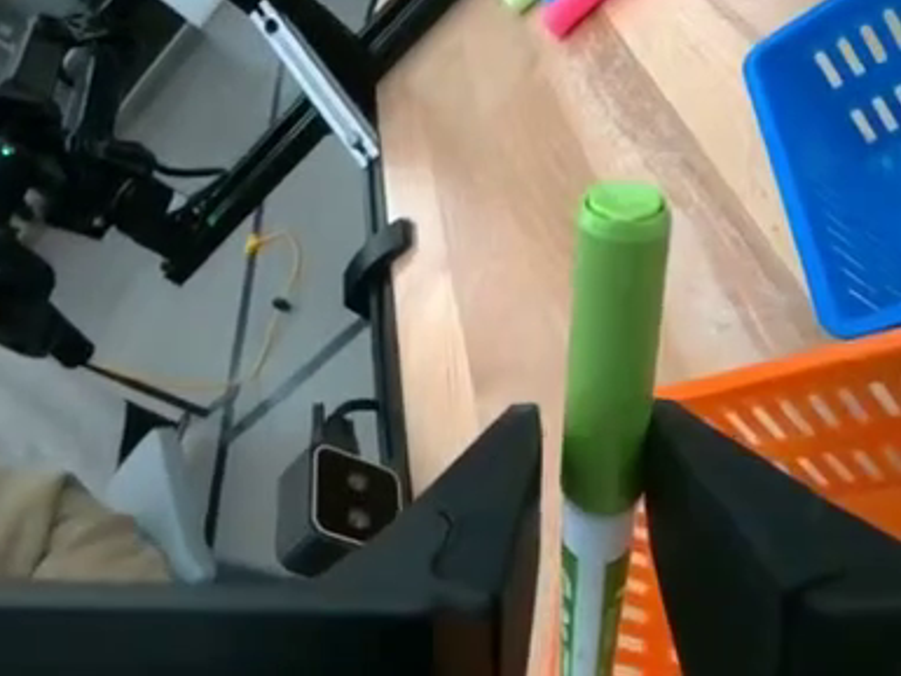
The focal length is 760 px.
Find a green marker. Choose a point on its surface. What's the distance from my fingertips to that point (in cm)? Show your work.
Where the fingertips would meet: at (583, 431), depth: about 10.9 cm
Green marker: at (614, 321), depth: about 8.8 cm
Ahead = object depth - fingertip depth = 8.8 - 10.9 = -2.1 cm
Right of the fingertips: about 0.2 cm
Down from the fingertips: about -1.6 cm
Straight-line distance = sqrt(ahead^2 + right^2 + down^2) = sqrt((-2.1)^2 + 0.2^2 + (-1.6)^2) = 2.6 cm
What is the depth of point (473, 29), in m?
0.550
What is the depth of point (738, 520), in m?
0.070
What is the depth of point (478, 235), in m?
0.406
